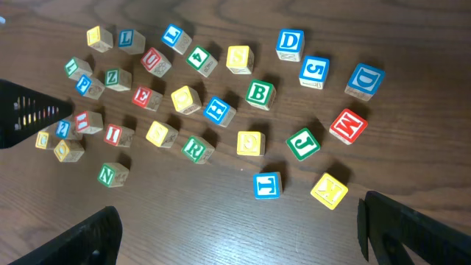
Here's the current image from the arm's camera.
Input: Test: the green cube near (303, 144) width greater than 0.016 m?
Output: yes
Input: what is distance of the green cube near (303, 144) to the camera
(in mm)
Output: The green cube near (303, 144) sits about 282 mm away.
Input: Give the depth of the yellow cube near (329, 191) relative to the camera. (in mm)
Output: About 267 mm.
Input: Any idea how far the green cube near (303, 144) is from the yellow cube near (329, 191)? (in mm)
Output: Around 59 mm.
